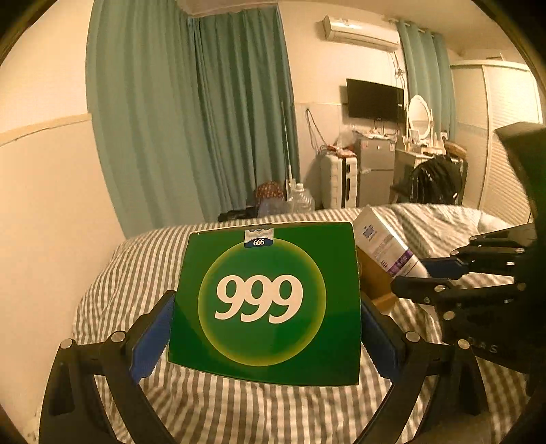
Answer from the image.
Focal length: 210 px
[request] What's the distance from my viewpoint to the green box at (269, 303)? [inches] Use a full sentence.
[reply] From the lens, the green box at (269, 303) is about 3.4 in away.
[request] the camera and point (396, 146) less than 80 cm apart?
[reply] Nope.
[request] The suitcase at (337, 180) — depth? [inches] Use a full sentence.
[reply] From where the picture was taken, the suitcase at (337, 180) is about 69.1 in away.
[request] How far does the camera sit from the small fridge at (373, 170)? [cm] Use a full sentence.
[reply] Looking through the camera, the small fridge at (373, 170) is about 171.9 cm away.
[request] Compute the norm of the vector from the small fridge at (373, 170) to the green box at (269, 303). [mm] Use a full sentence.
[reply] The direct distance between the small fridge at (373, 170) and the green box at (269, 303) works out to 2026 mm.
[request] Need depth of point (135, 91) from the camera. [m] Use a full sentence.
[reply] Point (135, 91) is at a depth of 0.718 m.
